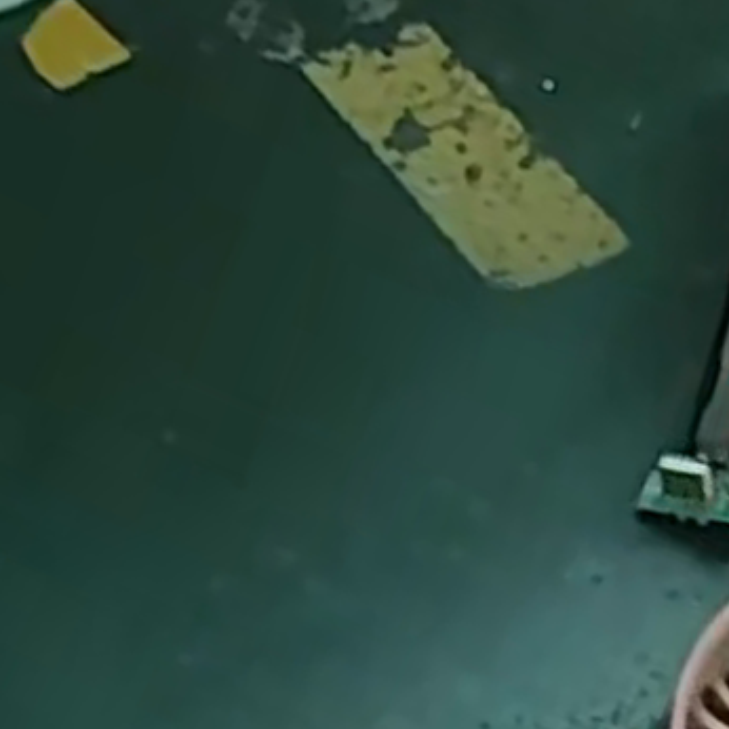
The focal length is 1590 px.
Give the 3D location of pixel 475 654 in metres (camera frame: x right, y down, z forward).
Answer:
(0.027, 0.070, 0.382)

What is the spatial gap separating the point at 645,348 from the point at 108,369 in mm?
146

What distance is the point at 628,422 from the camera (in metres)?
0.423

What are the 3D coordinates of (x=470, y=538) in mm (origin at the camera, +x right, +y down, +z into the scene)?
(27, 44, 401)

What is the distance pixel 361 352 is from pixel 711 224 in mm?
114

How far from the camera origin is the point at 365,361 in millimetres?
436

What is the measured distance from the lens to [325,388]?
1.415 feet

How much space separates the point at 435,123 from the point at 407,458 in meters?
0.119

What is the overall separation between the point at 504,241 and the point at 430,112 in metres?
0.054

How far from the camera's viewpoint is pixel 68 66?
496 mm

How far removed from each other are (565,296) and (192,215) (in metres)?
0.110

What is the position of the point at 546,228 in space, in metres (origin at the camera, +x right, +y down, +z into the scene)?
(0.053, -0.040, 0.460)

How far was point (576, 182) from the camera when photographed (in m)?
0.470

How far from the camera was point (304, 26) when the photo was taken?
1.665 feet

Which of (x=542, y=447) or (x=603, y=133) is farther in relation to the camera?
(x=603, y=133)

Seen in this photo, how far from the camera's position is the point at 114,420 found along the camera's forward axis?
0.426 meters

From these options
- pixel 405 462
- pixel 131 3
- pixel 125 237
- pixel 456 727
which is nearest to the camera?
pixel 456 727

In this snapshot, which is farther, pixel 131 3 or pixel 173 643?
pixel 131 3

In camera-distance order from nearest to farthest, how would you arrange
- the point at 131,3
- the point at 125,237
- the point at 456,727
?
the point at 456,727, the point at 125,237, the point at 131,3

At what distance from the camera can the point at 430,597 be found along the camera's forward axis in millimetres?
391

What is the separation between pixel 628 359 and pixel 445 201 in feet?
0.248

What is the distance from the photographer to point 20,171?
0.472 meters

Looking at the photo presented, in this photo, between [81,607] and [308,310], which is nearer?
[81,607]
